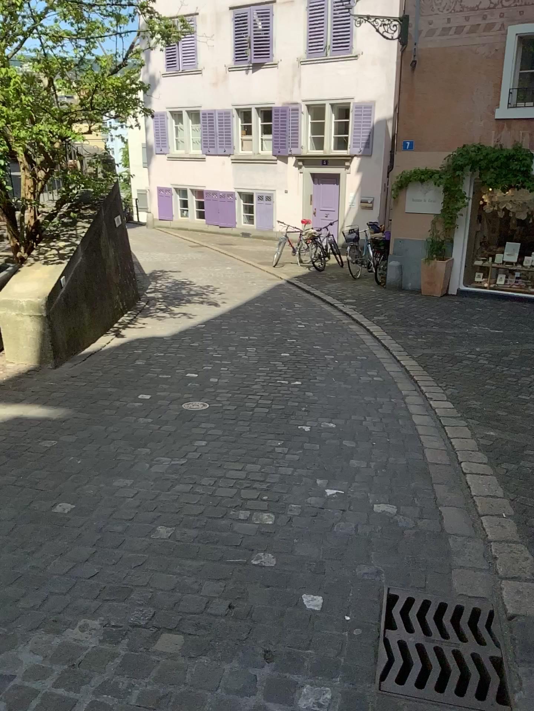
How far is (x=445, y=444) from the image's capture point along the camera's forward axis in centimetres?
359

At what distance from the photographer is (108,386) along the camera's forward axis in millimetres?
4652

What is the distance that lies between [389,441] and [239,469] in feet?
3.37

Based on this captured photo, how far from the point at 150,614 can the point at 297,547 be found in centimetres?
67

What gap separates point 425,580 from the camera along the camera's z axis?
2209mm

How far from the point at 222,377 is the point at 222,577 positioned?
2870 millimetres

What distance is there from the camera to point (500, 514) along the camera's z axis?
2.65 m

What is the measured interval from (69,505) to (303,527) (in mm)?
1079

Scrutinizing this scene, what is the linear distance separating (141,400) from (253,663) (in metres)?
2.77

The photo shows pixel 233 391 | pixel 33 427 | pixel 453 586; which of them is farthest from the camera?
pixel 233 391

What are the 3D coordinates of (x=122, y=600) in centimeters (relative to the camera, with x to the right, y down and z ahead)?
(-51, 86, 206)

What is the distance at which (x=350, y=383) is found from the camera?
4.97 metres

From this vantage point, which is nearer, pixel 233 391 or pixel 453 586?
pixel 453 586

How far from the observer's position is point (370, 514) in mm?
2693

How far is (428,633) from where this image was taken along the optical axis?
6.42ft

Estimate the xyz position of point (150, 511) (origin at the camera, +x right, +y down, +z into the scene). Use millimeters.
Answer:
(-536, 718, 2684)

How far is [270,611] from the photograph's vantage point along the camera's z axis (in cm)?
202

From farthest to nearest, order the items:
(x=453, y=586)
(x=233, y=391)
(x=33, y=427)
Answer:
(x=233, y=391)
(x=33, y=427)
(x=453, y=586)

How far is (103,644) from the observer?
72.6 inches

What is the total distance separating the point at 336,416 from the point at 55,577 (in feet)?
7.61

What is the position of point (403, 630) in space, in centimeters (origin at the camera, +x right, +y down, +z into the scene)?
(45, 92, 197)
